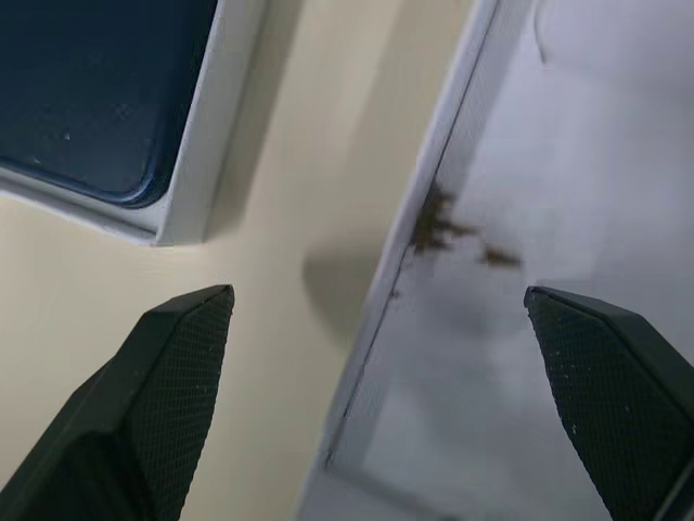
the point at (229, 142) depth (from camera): 12.5 cm
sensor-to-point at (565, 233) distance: 10.6 cm
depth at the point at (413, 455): 12.0 cm
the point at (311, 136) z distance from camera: 12.2 cm
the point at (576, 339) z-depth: 8.3 cm
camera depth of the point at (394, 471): 12.1 cm
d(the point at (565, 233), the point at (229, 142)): 9.5 cm
